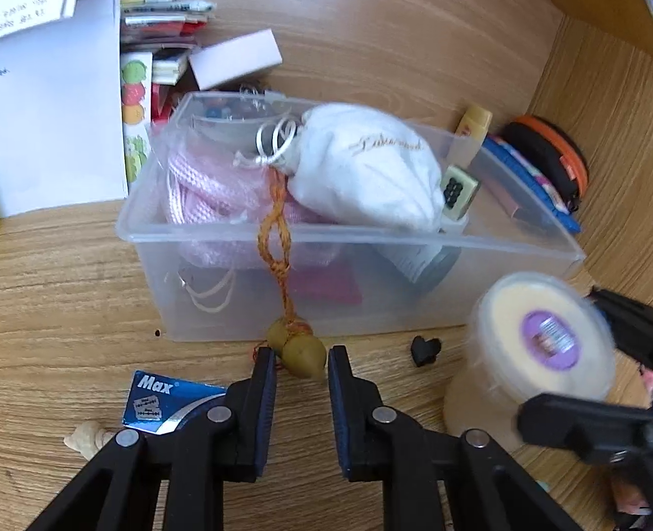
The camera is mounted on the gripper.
Is it the surface at [150, 176] or the surface at [127, 178] that's farther from the camera?
A: the surface at [127, 178]
B: the surface at [150, 176]
A: the surface at [127, 178]
the surface at [488, 476] or the surface at [105, 253] nearer to camera
A: the surface at [488, 476]
B: the surface at [105, 253]
A: the surface at [488, 476]
How far off is the surface at [105, 253] from the surface at [488, 476]?
A: 59.2 cm
B: 35.1 cm
C: 20.8 cm
D: 12.3 cm
C: 20.8 cm
